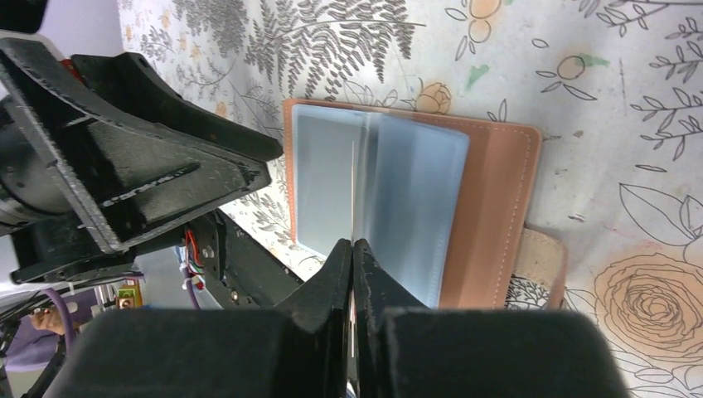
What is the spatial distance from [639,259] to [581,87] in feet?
0.206

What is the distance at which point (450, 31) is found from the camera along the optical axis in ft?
0.502

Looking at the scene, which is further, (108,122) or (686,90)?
(108,122)

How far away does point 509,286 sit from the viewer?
0.159 metres

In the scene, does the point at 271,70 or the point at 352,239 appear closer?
the point at 352,239

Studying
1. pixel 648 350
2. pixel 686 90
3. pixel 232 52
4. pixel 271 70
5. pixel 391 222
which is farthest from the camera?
pixel 232 52

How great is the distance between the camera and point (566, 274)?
141mm

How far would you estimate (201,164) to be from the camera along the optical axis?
7.24 inches

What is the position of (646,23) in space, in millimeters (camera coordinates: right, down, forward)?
(89, -55, 109)

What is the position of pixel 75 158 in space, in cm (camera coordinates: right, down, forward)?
(-13.0, -2.1, 16.5)

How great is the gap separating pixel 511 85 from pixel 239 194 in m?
0.141

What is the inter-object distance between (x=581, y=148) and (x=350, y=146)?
0.108m

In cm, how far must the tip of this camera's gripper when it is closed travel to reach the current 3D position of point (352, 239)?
6.0

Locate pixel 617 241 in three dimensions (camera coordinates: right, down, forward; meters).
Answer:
(0.093, 0.014, 0.126)

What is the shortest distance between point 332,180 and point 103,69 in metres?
0.157

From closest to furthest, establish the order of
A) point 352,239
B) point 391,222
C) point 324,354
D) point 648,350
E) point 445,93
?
point 324,354
point 648,350
point 445,93
point 391,222
point 352,239

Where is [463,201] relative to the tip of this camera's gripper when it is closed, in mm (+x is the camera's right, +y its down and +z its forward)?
(49, -19, 10)

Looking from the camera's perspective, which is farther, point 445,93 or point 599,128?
point 445,93

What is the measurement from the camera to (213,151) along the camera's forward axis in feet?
0.599

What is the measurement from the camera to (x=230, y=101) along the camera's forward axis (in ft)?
0.992

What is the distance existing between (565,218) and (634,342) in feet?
0.163

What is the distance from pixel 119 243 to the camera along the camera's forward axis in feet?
0.575

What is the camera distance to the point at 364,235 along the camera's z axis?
0.202m

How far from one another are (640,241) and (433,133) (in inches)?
3.38

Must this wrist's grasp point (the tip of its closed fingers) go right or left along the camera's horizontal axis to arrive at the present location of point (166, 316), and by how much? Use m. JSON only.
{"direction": "left", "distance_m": 0.017}

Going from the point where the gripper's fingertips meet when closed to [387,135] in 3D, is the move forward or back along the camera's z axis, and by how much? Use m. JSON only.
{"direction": "forward", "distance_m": 0.028}

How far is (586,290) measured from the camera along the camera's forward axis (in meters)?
0.137
